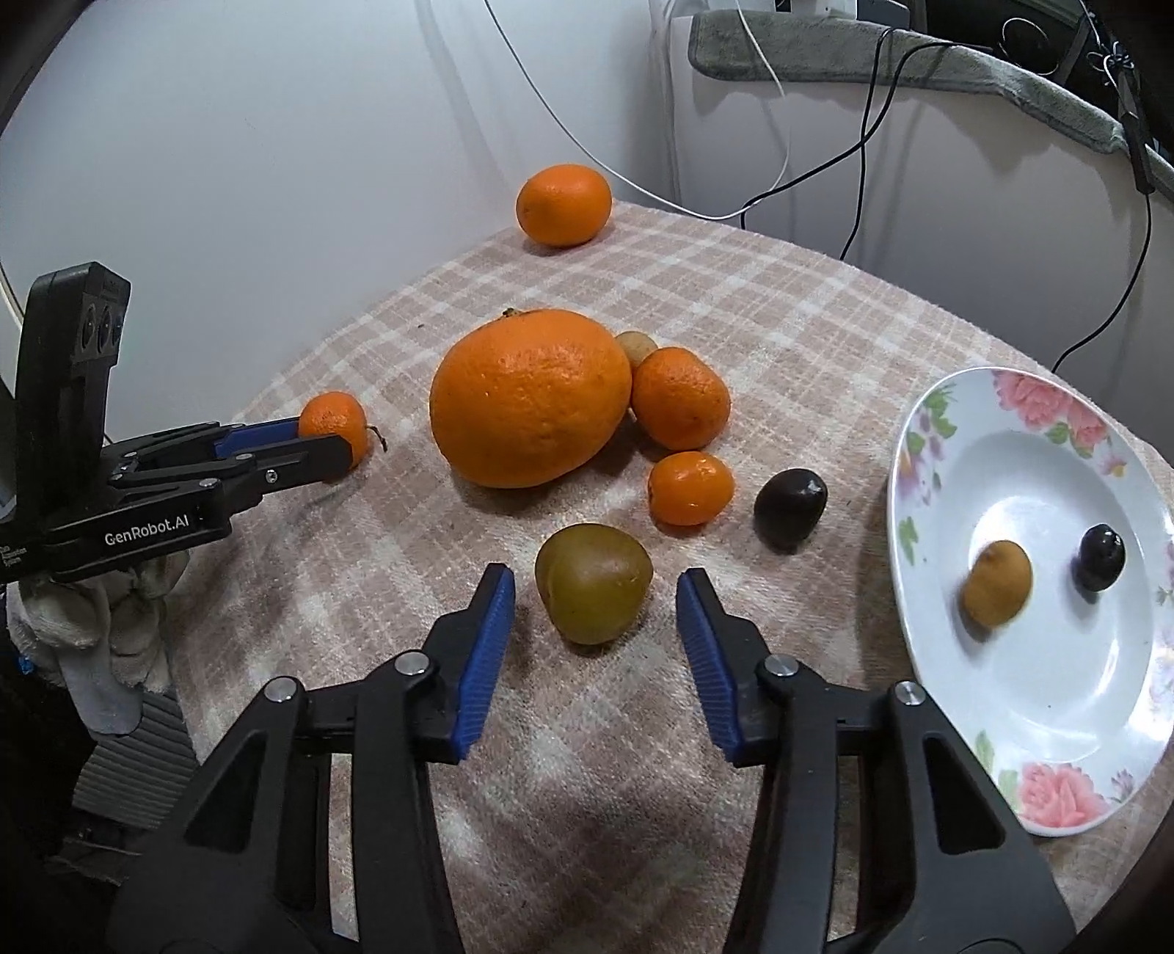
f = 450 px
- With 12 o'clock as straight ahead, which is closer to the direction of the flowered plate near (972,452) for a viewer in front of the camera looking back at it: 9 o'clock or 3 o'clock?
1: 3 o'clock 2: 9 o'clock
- 2
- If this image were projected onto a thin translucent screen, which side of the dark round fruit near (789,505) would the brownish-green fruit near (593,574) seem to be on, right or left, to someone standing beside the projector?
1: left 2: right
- 1
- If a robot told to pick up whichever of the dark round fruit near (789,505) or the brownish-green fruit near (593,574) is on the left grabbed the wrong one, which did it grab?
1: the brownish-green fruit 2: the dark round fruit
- 2
